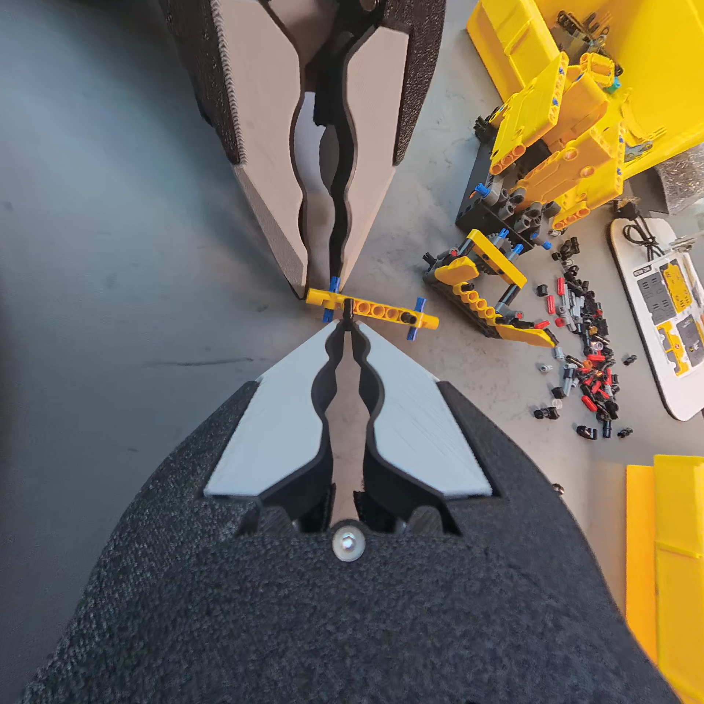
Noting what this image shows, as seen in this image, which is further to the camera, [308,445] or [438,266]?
[438,266]

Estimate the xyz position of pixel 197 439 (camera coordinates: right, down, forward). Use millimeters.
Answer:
(-40, 22, 75)

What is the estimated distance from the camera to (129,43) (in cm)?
14.8

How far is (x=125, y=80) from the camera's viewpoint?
0.145 meters

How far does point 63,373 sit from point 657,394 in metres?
0.466

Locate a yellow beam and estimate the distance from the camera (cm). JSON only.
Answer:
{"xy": [375, 310], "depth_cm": 16.3}

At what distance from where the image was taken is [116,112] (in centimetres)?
14.0

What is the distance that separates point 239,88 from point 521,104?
20.3 cm

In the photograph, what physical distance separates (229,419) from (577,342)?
29.6 cm

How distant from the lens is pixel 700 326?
1.115 feet

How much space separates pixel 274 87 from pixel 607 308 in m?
0.342

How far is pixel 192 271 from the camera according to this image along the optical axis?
14.2cm

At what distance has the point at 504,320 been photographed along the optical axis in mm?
195

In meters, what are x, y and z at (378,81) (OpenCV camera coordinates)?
(0.010, -0.102, 0.111)

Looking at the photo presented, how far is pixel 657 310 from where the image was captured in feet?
1.043

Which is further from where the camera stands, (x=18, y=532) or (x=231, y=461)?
(x=18, y=532)

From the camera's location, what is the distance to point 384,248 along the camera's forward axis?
0.192 m

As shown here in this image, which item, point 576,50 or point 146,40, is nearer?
point 146,40

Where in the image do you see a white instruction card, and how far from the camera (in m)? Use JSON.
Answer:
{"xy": [670, 316], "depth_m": 0.322}

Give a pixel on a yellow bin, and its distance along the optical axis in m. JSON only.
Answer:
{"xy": [647, 76], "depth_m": 0.368}

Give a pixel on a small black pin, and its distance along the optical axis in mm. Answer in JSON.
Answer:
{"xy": [347, 306], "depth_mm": 149}
